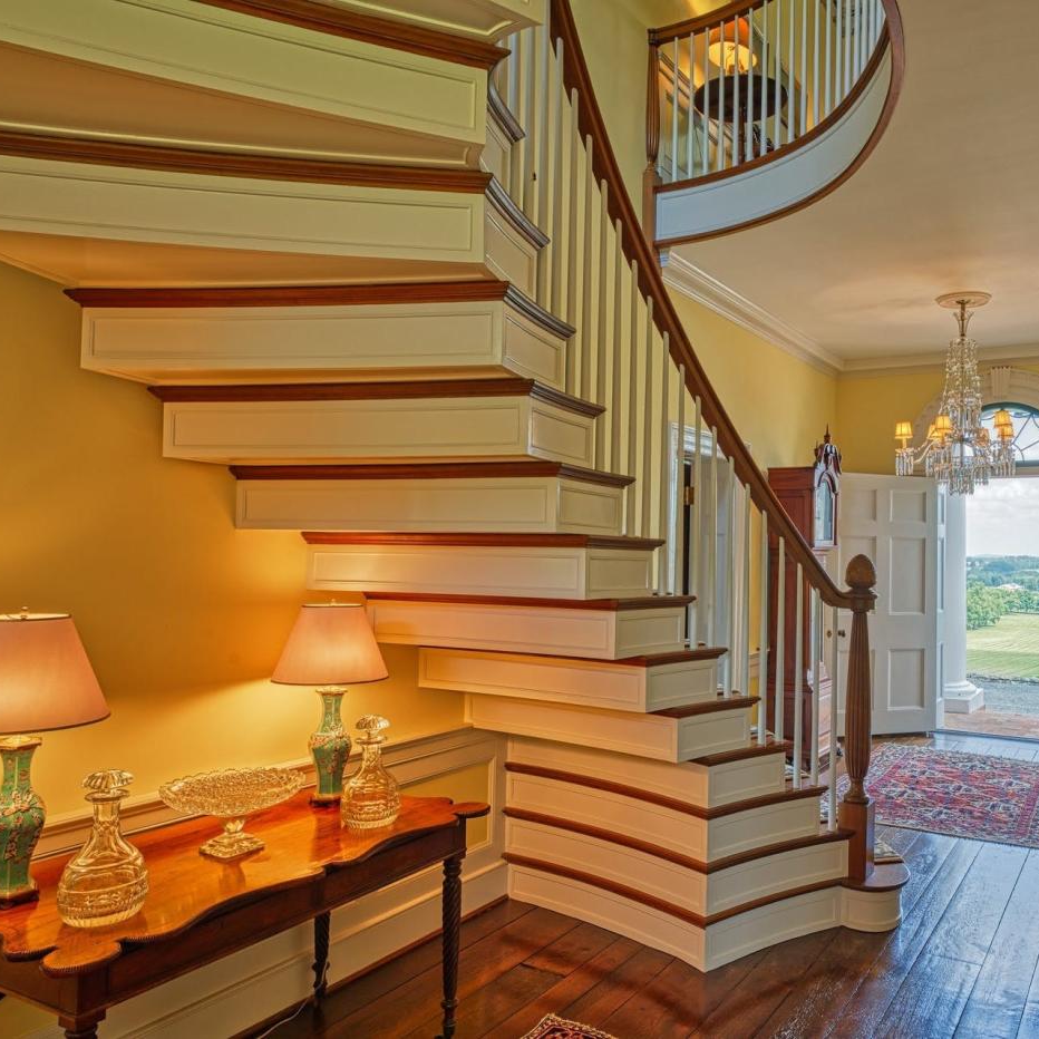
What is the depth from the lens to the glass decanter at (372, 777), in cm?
244.9
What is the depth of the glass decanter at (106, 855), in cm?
178.6
